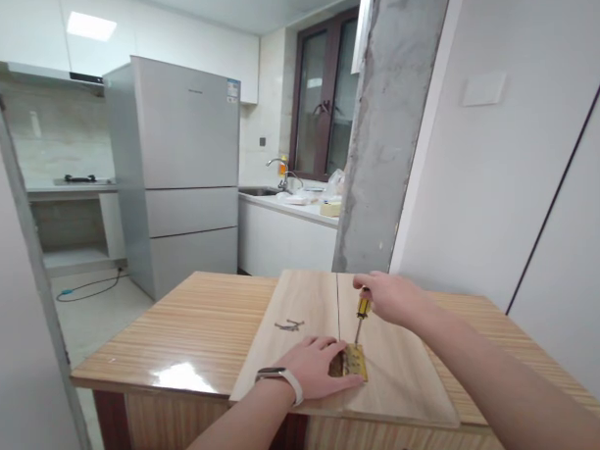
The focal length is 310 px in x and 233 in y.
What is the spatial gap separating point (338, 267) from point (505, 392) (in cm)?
101.5

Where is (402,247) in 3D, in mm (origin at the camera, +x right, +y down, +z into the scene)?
(348, 101, 1031)

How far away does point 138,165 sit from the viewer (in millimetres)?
1567

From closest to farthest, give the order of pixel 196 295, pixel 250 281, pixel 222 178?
pixel 196 295 < pixel 250 281 < pixel 222 178

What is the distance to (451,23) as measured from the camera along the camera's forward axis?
79.2 cm

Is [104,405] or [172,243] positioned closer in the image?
[104,405]

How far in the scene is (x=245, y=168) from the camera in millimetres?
2989

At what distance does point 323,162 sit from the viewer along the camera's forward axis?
238.3 centimetres

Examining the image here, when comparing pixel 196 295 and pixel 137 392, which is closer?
pixel 137 392

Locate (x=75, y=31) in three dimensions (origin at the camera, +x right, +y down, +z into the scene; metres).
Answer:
(-1.786, -2.053, 2.492)

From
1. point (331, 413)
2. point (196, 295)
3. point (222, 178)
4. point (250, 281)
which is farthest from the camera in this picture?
point (222, 178)

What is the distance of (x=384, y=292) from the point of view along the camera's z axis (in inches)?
16.85

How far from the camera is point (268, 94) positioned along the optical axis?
2483 mm

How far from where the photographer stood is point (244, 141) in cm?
291.9

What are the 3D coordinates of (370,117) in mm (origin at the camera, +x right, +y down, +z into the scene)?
(232, -467, 999)

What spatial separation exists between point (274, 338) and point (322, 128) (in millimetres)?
2080

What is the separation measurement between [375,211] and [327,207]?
386 millimetres

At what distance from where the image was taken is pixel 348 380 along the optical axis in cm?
47.7

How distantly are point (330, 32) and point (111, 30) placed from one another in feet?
5.580

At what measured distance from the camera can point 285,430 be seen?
1.663ft

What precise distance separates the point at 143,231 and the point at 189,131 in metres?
0.775

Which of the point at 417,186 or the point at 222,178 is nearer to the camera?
the point at 417,186

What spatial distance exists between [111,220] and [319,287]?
201.8 cm
